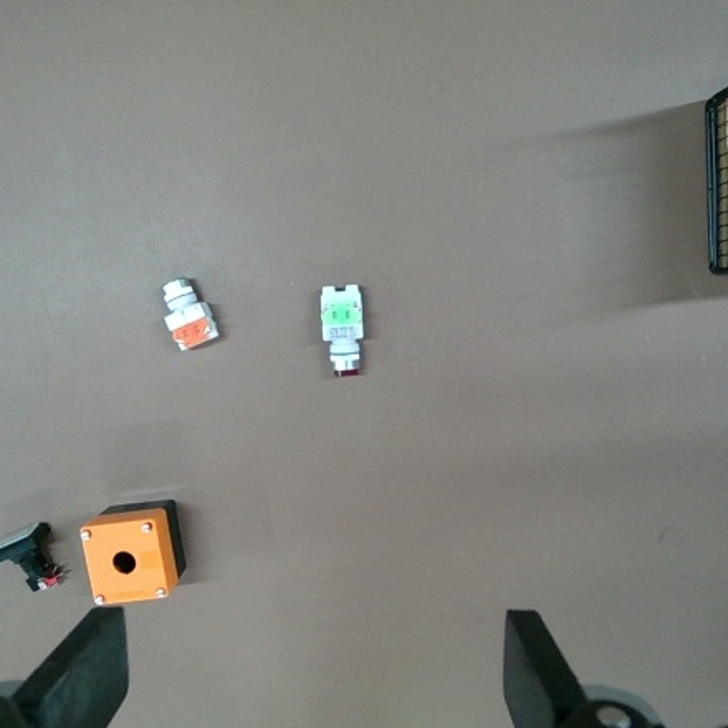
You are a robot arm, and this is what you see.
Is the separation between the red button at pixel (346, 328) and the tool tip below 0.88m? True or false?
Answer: true
